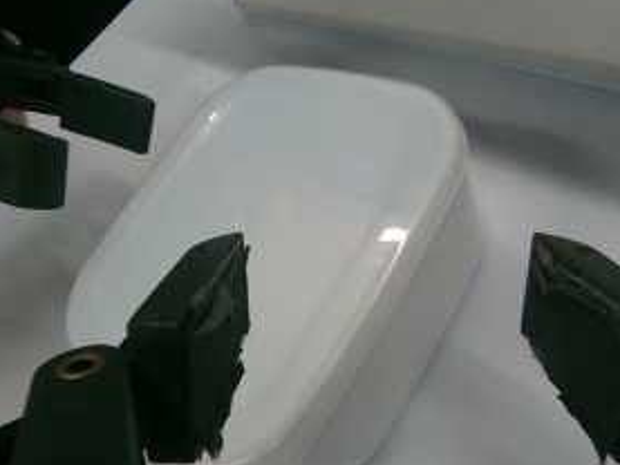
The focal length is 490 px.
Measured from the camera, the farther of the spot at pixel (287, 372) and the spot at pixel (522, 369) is the spot at pixel (522, 369).
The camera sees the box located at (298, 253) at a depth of 137 mm.
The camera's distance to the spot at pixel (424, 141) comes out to 135 mm.
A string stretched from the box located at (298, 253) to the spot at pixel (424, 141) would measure 47 mm.
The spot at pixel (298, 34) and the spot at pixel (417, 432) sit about 245 mm from each other.
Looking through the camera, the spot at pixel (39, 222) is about 342 mm away.
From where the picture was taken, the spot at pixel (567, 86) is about 193 mm away.
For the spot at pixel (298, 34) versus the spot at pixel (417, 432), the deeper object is the spot at pixel (298, 34).
